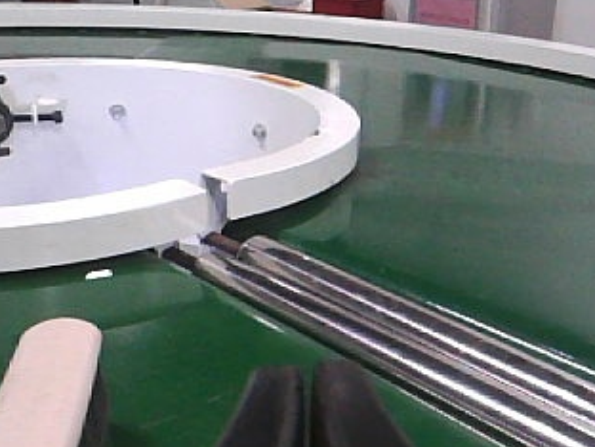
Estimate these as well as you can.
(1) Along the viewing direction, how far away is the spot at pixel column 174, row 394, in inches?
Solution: Approximately 19.5 in.
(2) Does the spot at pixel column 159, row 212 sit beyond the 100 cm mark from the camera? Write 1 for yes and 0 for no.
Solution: 0
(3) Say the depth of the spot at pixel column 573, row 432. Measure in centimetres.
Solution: Its depth is about 46.9 cm.
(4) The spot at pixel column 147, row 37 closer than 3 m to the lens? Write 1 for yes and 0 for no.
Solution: 1
